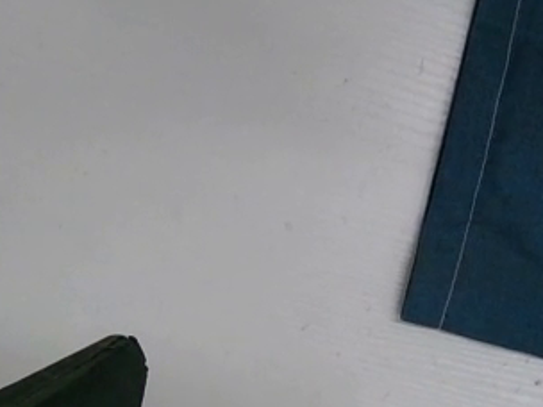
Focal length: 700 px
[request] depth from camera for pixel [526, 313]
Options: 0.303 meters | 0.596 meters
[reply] 0.303 meters
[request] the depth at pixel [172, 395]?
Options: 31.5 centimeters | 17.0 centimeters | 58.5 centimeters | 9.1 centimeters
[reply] 31.5 centimeters
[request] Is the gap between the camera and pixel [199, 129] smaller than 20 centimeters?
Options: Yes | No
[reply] No
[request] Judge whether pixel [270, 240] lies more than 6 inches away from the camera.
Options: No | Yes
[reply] Yes
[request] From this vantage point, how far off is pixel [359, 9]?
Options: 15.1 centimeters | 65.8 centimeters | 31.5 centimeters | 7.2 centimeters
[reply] 31.5 centimeters
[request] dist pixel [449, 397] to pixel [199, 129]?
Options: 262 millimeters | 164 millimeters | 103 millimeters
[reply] 164 millimeters
